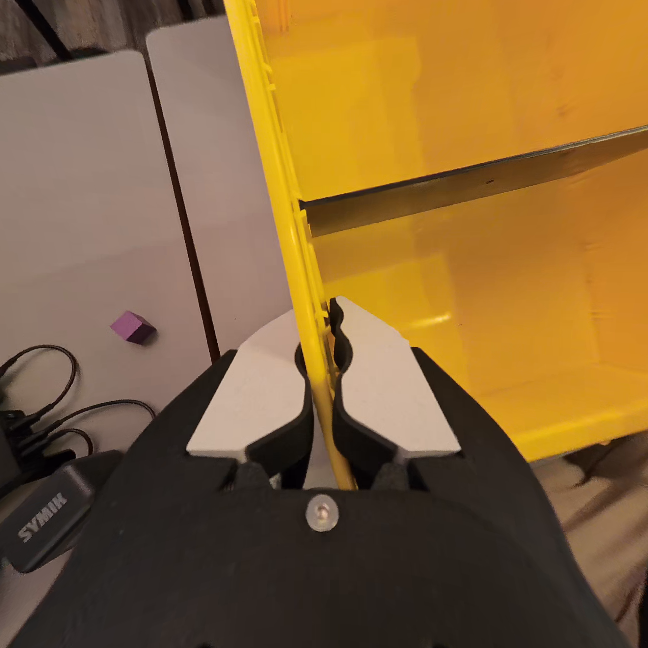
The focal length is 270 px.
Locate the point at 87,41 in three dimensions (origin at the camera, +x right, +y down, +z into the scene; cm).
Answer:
(-123.7, -147.7, 142.3)

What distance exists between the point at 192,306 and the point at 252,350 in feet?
0.879

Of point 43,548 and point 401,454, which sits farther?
point 43,548

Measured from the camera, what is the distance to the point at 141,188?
0.364 meters

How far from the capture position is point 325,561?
0.043 metres

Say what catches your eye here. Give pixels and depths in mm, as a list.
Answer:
- purple cube (133,327): 292 mm
- pale grey table (87,210): 354 mm

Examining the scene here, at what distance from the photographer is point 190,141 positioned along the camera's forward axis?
0.378 m

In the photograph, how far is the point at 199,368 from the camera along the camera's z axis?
1.001 ft

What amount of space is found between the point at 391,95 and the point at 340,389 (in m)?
0.191

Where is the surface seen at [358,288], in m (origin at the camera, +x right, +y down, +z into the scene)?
(0.023, -0.023, 0.177)

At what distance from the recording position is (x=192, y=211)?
0.347 metres

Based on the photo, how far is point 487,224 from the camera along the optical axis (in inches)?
7.06

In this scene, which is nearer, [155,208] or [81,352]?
[81,352]

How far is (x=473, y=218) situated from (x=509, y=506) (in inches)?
6.88

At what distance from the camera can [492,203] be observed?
178 mm

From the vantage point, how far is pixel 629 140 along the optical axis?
131mm

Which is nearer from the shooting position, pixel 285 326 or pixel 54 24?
pixel 285 326

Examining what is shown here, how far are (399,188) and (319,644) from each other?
142 mm
